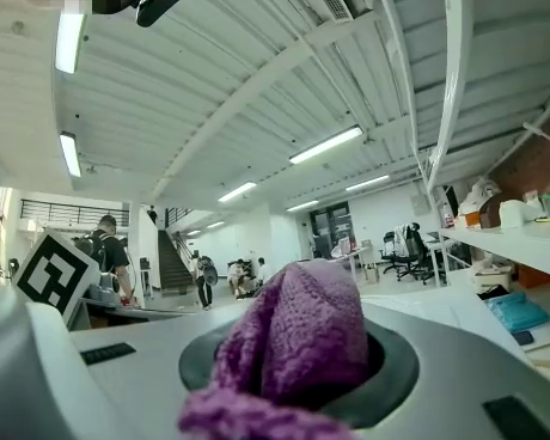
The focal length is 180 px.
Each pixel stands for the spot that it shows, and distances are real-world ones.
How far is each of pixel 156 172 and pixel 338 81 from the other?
3691 mm

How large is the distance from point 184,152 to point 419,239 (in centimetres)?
452.1

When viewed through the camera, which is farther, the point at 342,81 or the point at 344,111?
the point at 344,111

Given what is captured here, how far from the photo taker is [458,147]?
573 millimetres

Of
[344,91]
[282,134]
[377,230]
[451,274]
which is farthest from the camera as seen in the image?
[377,230]

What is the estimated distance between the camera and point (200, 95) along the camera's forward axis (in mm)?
1807

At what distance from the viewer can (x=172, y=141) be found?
101.61 inches

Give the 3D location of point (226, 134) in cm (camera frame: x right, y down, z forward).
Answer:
(-77.6, -130.3, 260.7)

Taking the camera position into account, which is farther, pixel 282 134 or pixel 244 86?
pixel 282 134

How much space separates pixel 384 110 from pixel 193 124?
2.886 metres

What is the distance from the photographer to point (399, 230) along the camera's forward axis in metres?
3.537

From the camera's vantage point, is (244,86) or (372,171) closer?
(244,86)

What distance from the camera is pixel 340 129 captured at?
2674mm

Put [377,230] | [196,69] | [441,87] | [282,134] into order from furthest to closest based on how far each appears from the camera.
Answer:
1. [377,230]
2. [282,134]
3. [196,69]
4. [441,87]

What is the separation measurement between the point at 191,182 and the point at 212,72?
2.847 metres

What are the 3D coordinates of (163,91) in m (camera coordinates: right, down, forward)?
(-1.334, -1.424, 1.653)

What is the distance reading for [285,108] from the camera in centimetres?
217.2

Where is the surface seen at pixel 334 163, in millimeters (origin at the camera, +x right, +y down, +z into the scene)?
(1360, -1325, 3903)

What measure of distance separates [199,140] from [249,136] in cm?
78.6

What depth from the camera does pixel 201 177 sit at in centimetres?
386.2

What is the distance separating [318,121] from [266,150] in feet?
3.620

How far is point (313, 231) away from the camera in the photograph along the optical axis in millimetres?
5553

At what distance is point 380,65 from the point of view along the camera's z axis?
4.681 feet
